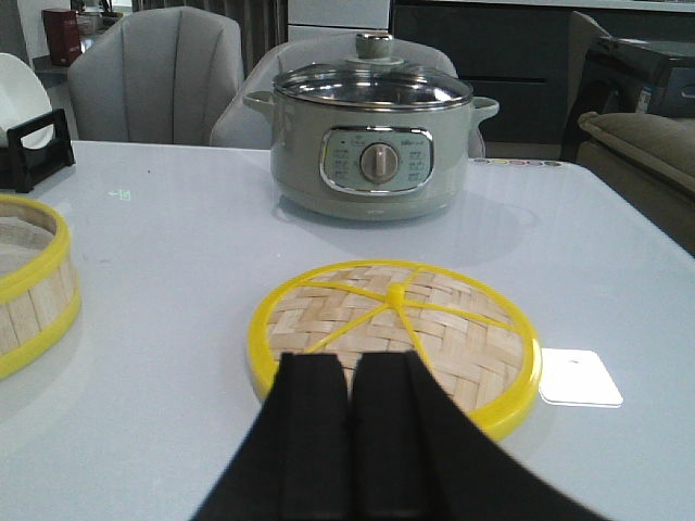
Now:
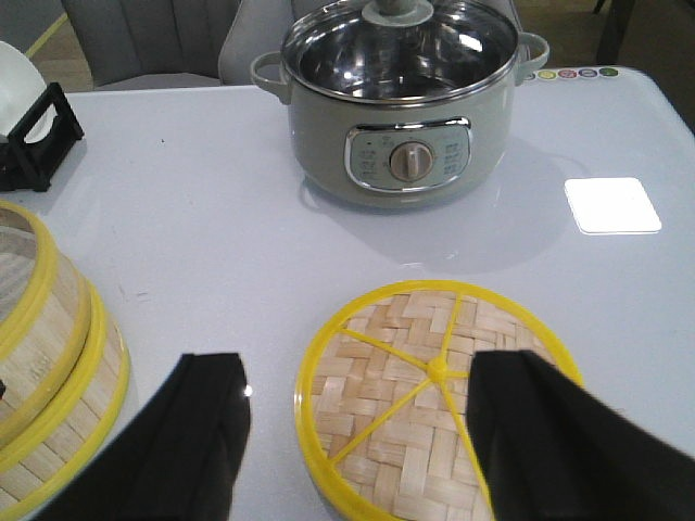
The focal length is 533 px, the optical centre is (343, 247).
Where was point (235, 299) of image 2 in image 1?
[199, 270]
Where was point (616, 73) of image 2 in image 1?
[558, 164]
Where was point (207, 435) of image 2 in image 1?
on the gripper
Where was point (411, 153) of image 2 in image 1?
[379, 153]
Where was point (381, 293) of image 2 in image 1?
[344, 265]
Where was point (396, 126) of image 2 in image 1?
[368, 127]
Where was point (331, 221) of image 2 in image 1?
[301, 229]
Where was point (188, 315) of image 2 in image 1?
[149, 277]
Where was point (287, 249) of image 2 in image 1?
[256, 243]
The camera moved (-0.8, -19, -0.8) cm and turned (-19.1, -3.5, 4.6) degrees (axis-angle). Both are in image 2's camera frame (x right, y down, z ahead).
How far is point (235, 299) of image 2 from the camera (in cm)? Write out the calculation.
Same point in image 1: (199, 270)
Lens distortion: small
Without the rotation = (199, 270) rotated by (19.1, 3.5, -4.6) degrees = (224, 100)
Shift in y = 100 - 299 = -199 px
Pixels from centre = 100 - 247 = -147 px
Depth = (focal length × move down - pixels from centre × move ahead) / shift = (533 × (-19) - (-147) × (-0.8)) / (-199) = (-10127 - 117.6) / (-199) = -10244.6 / (-199) = 51.5 cm
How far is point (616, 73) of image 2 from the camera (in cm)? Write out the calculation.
Same point in image 1: (558, 164)
Lens distortion: small
Without the rotation = (558, 164) rotated by (19.1, 3.5, -4.6) degrees = (611, -64)
Shift in y = -64 - 73 = -137 px
Pixels from centre = -64 - 247 = -311 px
Depth = (focal length × move down - pixels from centre × move ahead) / shift = (533 × (-19) - (-311) × (-0.8)) / (-137) = (-10127 - 248.8) / (-137) = -10375.8 / (-137) = 75.7 cm
